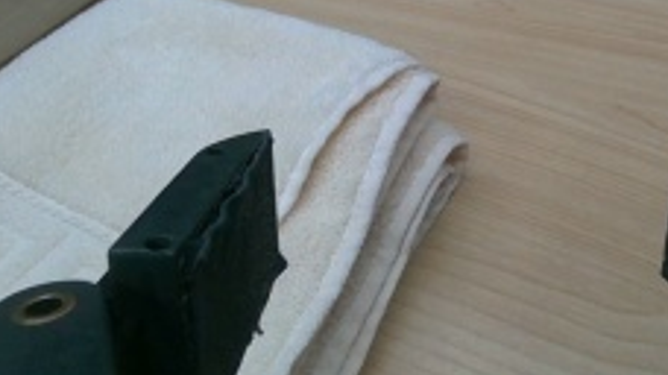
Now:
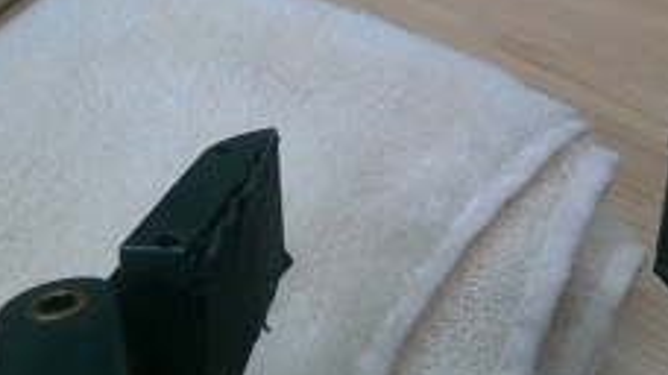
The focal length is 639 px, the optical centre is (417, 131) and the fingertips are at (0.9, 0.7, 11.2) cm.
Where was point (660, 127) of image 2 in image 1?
[487, 91]
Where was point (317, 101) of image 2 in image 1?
[259, 58]
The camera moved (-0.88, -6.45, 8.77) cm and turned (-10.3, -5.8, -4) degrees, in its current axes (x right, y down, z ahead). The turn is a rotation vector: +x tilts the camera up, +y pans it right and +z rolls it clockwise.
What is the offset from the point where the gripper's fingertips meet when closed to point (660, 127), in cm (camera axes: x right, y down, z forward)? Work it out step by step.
In image 1: (487, 91)
Lens distortion: small
Without the rotation = (487, 91) rotated by (10.3, 5.8, 4) degrees = (563, -21)
Disparity in y = -21 - 127 = -148 px
Pixels from centre = -21 - 131 = -152 px
Depth = (focal length · move down - pixels from centre · move ahead) / disparity = (639 · (-6.45) - (-152) · 8.77) / (-148) = (-4121.55 - (-1333.04)) / (-148) = -2788.51 / (-148) = 18.8 cm
Right of the camera = (x - centre x) · depth / focal length = (660 - 417) · 18.8 / 639 = 7.1 cm
Down from the camera = (y - centre y) · depth / focal length = (127 - 131) · 18.8 / 639 = -0.1 cm
Offset = (right, down, depth) - fingertips = (7.1, -0.1, 18.8) - (0.9, 0.7, 11.2) = (6.2, -0.8, 7.6) cm
Between the fingers? no
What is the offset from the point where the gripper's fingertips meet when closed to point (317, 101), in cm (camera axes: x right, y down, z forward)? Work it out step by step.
In image 1: (259, 58)
Lens distortion: small
Without the rotation = (259, 58) rotated by (10.3, 5.8, 4) degrees = (331, -68)
Disparity in y = -68 - 101 = -169 px
Pixels from centre = -68 - 131 = -199 px
Depth = (focal length · move down - pixels from centre · move ahead) / disparity = (639 · (-6.45) - (-199) · 8.77) / (-169) = (-4121.55 - (-1745.23)) / (-169) = -2376.32 / (-169) = 14.1 cm
Right of the camera = (x - centre x) · depth / focal length = (317 - 417) · 14.1 / 639 = -2.2 cm
Down from the camera = (y - centre y) · depth / focal length = (101 - 131) · 14.1 / 639 = -0.7 cm
Offset = (right, down, depth) - fingertips = (-2.2, -0.7, 14.1) - (0.9, 0.7, 11.2) = (-3.1, -1.4, 2.9) cm
Between the fingers? no
